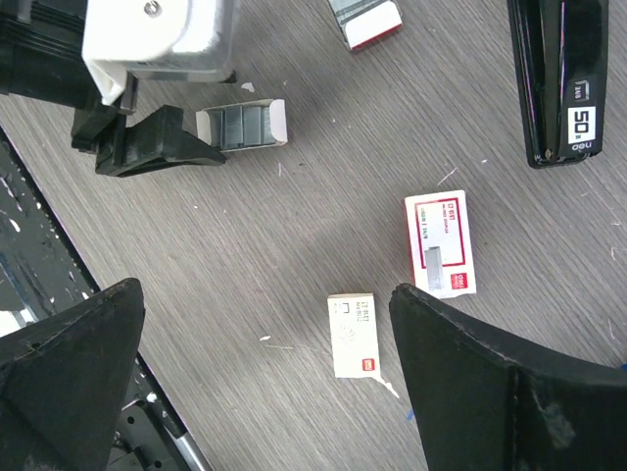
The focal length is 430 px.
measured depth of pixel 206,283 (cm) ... 31.6
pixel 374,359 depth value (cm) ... 28.5
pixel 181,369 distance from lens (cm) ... 32.2
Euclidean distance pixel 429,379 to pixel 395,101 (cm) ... 22.2
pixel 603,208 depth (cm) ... 27.9
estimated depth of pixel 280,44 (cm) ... 30.3
